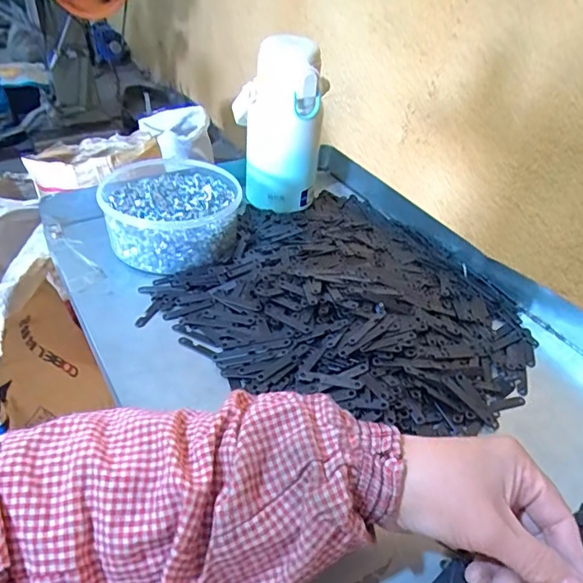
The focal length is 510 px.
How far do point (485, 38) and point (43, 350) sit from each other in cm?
136.7

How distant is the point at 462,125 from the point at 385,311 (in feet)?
3.77

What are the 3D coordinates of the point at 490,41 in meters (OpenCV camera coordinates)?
(0.510, -0.639, 1.298)

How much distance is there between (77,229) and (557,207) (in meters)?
1.13

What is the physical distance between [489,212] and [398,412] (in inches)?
46.62

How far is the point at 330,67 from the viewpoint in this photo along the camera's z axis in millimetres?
2124

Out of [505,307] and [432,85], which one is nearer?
[505,307]

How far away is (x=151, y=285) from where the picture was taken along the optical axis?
0.53 meters

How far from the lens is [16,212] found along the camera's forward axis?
1.19 m

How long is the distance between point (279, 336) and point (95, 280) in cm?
22.1

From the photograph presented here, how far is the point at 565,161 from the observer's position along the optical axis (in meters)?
1.21

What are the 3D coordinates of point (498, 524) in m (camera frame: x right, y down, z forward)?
(0.106, 0.120, 0.260)

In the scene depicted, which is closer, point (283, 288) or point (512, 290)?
point (283, 288)

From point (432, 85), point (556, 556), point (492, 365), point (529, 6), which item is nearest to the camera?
point (556, 556)

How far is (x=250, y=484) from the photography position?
10.36 inches

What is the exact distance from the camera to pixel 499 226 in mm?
1418

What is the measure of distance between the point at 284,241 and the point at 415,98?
1195 mm

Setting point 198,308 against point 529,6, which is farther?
point 529,6

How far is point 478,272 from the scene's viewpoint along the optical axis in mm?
565

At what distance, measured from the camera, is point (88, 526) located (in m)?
0.26

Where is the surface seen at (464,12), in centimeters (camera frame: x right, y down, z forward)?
(45.0, -72.5, 132.3)

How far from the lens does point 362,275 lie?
506mm

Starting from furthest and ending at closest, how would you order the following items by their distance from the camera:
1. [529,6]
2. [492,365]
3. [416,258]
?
[529,6]
[416,258]
[492,365]
